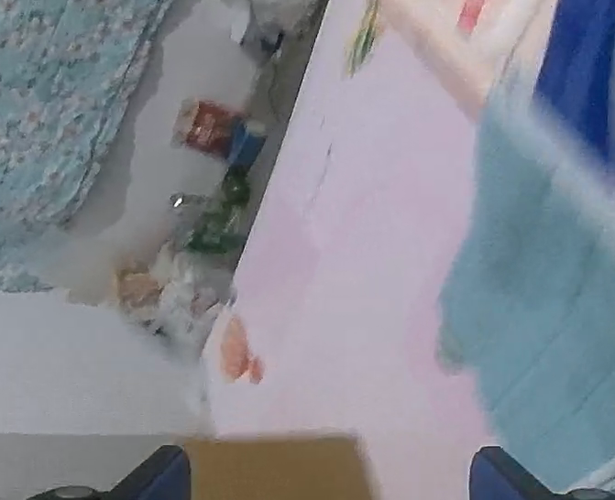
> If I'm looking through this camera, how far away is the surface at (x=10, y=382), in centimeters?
It's 182.2 cm away.
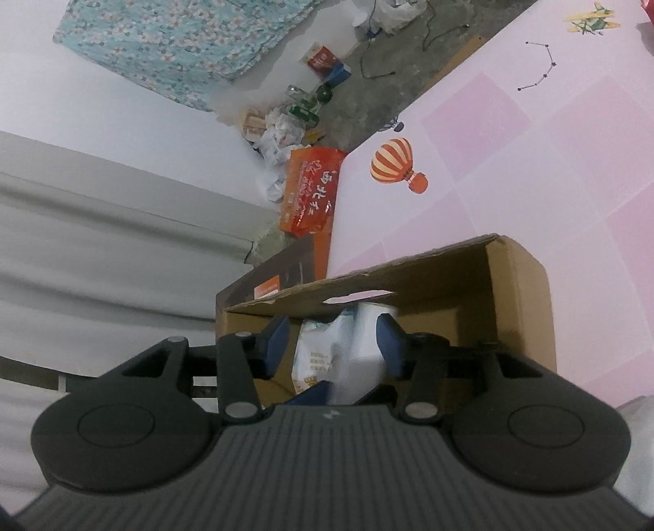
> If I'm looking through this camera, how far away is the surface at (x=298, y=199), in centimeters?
It's 128.1 cm away.
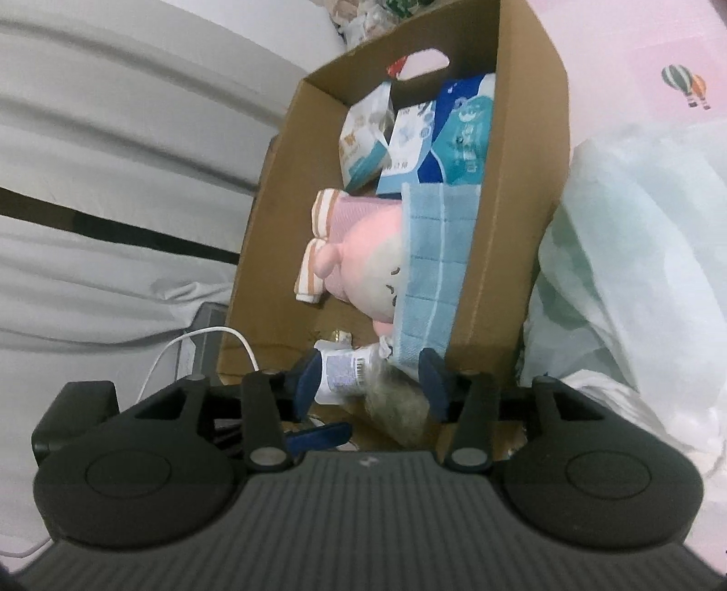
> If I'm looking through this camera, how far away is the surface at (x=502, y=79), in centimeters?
It's 15.0 cm away.
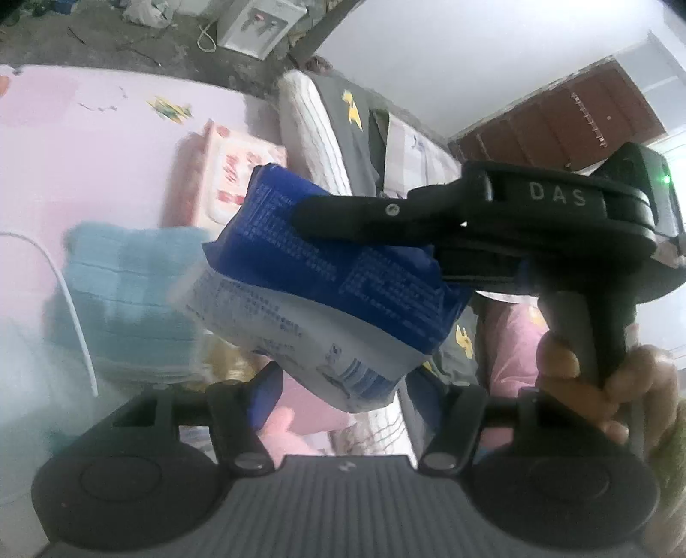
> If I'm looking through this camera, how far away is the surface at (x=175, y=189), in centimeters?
It's 30.5 cm away.
